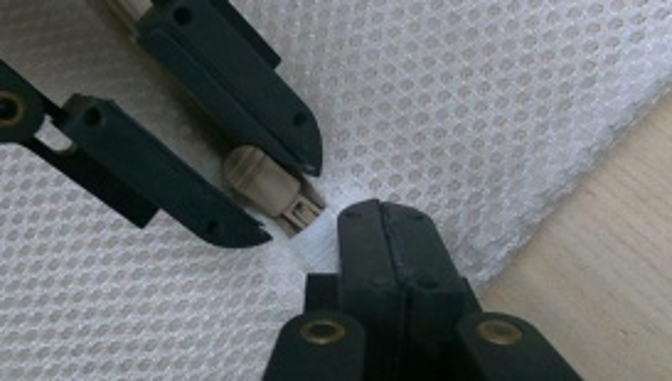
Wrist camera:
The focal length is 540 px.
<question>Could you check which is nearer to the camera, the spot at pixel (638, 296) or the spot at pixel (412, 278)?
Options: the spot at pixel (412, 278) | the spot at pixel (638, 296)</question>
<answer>the spot at pixel (412, 278)</answer>
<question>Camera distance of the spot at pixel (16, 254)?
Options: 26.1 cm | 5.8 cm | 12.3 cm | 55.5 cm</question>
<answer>12.3 cm</answer>
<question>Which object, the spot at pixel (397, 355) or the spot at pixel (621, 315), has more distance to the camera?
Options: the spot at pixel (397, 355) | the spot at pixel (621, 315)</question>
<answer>the spot at pixel (621, 315)</answer>
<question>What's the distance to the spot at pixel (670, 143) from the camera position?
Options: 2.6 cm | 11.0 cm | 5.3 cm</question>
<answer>11.0 cm</answer>
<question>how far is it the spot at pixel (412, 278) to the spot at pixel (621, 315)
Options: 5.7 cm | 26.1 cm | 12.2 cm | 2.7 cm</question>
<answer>5.7 cm</answer>
